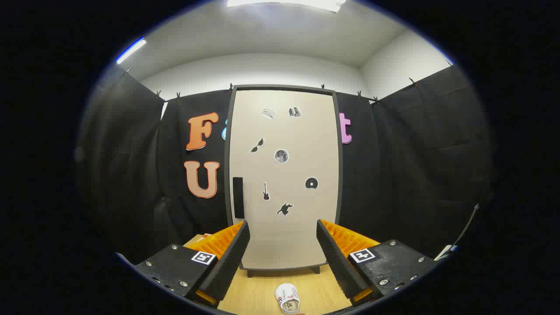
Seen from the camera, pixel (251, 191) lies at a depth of 399 mm.
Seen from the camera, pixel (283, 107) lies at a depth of 417 mm.
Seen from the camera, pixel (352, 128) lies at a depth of 1080 mm.
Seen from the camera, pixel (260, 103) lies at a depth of 411 mm.
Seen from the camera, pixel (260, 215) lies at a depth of 400 mm.
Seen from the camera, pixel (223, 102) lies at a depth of 908 mm.
